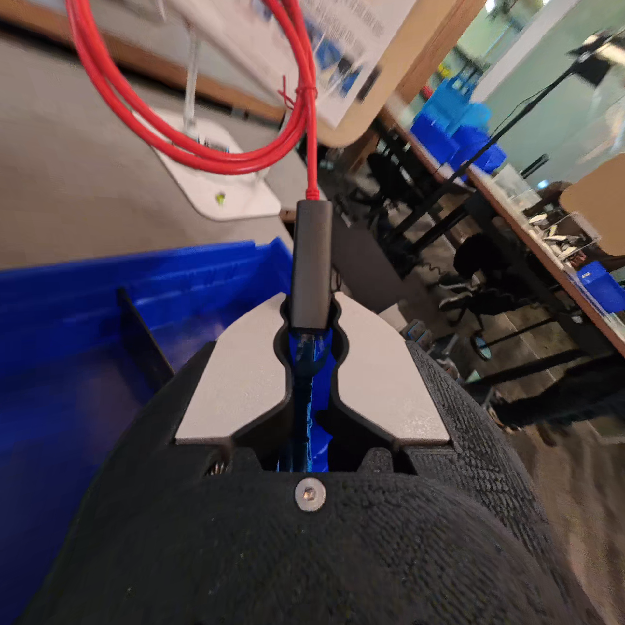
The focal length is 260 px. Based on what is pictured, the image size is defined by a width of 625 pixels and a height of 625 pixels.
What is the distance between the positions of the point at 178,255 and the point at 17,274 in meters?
0.088

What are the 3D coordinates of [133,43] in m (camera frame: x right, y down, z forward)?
(-0.280, -0.419, 0.409)

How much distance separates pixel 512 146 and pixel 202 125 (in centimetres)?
368.6

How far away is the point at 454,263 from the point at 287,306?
7.964 feet

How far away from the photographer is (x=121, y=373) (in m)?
0.231

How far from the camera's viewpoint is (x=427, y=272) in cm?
260.0

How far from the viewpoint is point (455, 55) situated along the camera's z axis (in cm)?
374.7

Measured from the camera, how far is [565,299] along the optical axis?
121.3cm

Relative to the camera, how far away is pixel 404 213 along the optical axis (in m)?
2.906

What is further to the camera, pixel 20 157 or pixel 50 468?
pixel 20 157

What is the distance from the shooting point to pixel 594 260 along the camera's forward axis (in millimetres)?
1587

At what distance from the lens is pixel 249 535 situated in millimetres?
45

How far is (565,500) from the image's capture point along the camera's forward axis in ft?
6.083

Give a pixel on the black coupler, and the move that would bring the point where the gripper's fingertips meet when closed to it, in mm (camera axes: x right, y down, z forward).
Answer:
(310, 267), offset (0, -11, -33)

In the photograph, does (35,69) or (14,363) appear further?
(35,69)

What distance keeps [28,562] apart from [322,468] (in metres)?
0.195

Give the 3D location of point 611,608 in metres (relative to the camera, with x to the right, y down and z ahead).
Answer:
(1.735, 1.716, 1.521)

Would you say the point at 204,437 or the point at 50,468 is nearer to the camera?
the point at 204,437
